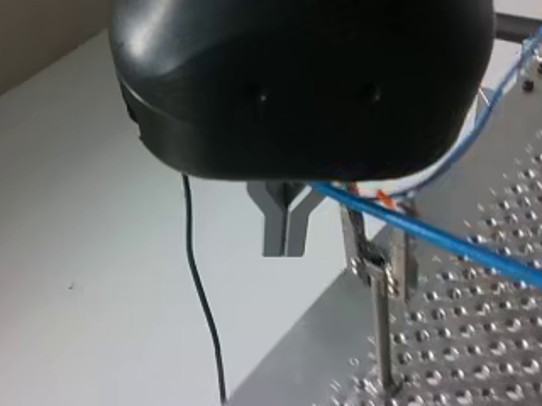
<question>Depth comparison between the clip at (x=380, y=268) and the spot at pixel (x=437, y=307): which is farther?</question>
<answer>spot at pixel (x=437, y=307)</answer>
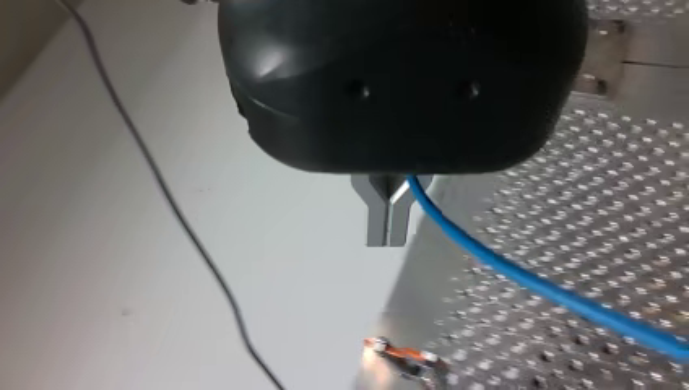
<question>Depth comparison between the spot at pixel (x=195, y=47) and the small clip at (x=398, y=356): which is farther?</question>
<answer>spot at pixel (x=195, y=47)</answer>
